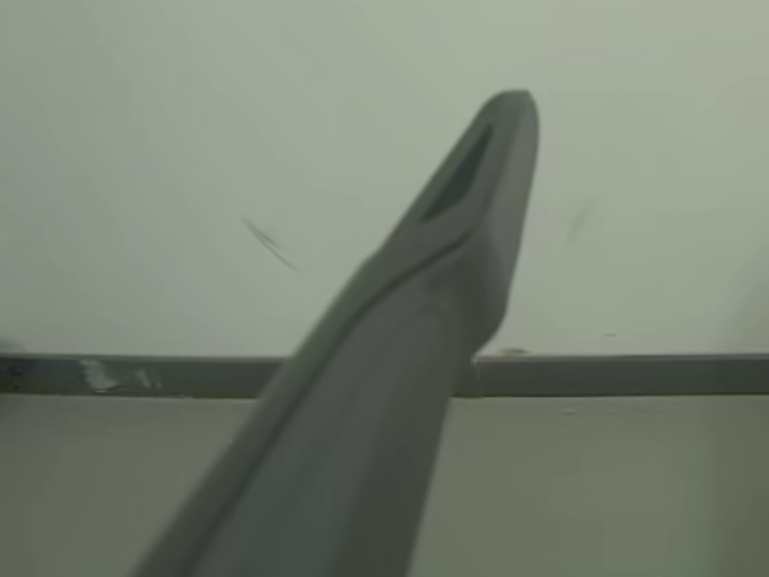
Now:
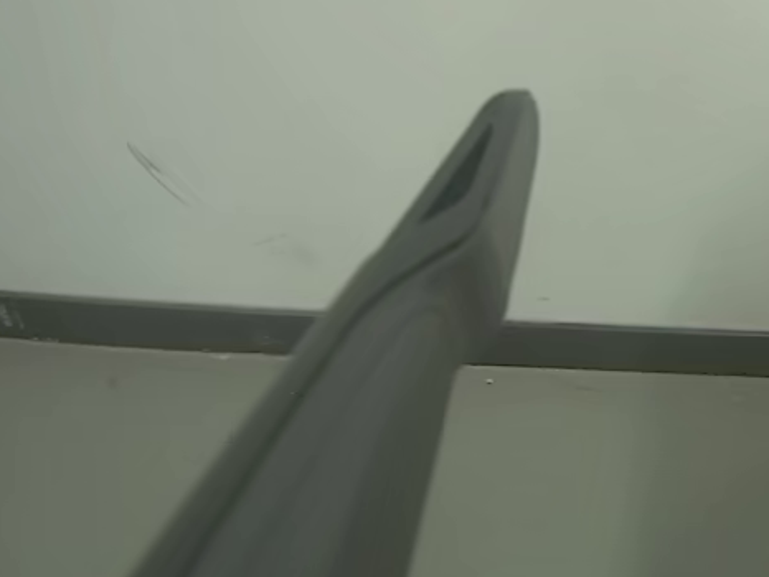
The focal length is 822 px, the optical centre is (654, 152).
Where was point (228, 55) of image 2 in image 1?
[330, 146]
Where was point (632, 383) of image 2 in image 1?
[694, 405]
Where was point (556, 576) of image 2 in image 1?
out of view
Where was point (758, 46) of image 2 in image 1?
out of view
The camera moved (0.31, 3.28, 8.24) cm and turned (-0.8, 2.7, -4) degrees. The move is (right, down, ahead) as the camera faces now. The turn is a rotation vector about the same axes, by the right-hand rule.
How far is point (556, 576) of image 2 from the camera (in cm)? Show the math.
Match in image 1: out of view, so can't triangulate
Estimated depth: about 53.3 cm
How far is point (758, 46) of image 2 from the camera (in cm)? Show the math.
Match in image 1: out of view, so can't triangulate
Estimated depth: about 52.9 cm
